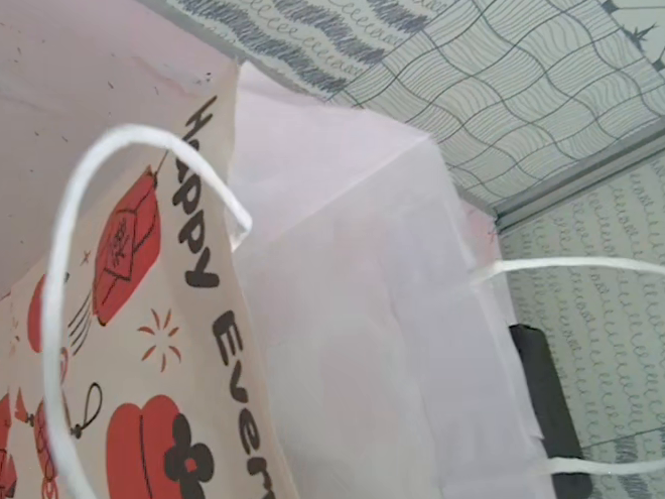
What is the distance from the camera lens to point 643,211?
3.182 ft

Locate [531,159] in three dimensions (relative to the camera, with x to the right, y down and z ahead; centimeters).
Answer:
(27.0, -11.4, 99.3)

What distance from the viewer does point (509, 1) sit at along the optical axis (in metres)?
0.74

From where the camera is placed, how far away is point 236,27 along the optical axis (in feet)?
2.33

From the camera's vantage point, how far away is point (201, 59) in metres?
0.65

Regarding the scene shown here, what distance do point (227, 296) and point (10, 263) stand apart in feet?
0.92

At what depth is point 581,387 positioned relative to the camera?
3.146 feet

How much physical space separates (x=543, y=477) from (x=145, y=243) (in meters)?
0.18

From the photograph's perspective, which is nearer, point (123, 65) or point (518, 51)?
point (123, 65)

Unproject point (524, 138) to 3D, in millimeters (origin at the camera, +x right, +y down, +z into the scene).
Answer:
(248, -135, 946)

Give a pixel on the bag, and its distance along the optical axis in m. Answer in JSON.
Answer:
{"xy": [192, 458], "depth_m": 0.219}

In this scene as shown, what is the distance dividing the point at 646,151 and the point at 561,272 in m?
0.18

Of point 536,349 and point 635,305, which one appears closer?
point 536,349

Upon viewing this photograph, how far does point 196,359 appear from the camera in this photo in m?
0.22

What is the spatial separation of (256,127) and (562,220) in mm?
870

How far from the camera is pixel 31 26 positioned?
51.0cm

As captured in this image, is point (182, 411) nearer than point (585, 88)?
Yes

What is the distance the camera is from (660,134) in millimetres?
961
